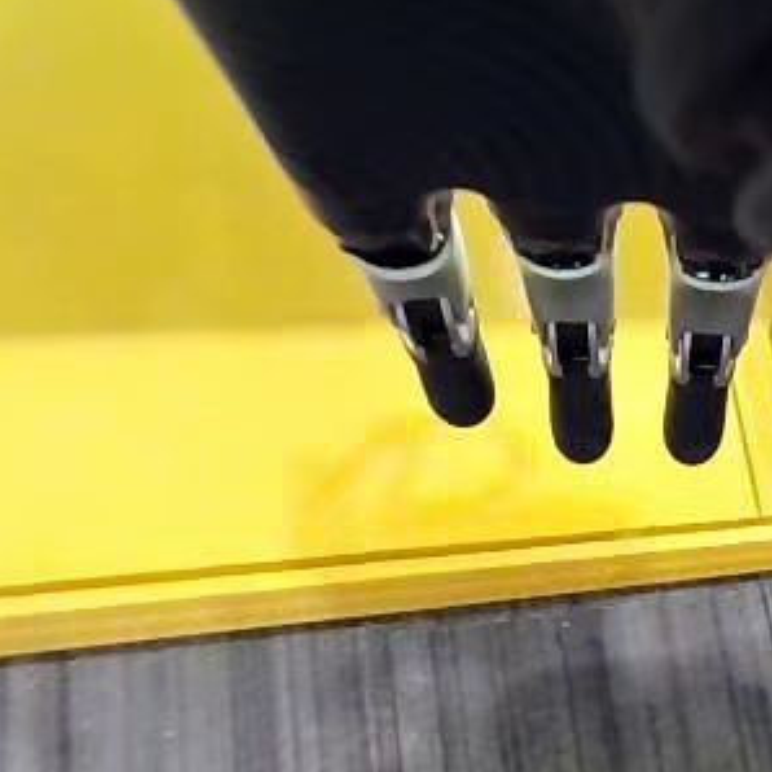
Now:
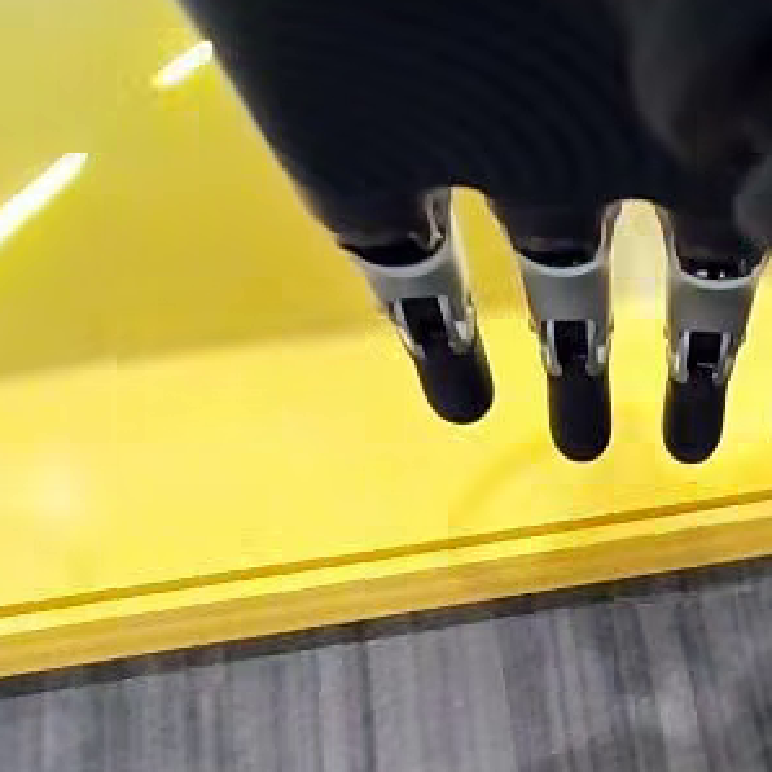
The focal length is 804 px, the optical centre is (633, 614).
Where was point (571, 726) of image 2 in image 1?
[301, 758]
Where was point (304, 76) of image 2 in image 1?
on the gripper
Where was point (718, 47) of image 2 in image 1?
on the gripper
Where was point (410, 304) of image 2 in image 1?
on the gripper
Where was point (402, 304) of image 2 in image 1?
on the gripper
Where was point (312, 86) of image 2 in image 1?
on the gripper
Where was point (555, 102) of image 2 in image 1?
on the gripper
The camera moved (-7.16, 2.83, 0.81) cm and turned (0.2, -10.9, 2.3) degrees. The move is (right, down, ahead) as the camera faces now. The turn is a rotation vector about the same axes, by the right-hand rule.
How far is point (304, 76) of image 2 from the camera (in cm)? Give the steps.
Same point in image 1: it moves with the camera, so can't triangulate
Depth by eye ≈ 7.8 cm
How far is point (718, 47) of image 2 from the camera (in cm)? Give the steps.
Same point in image 1: it moves with the camera, so can't triangulate
Depth by eye ≈ 6.0 cm
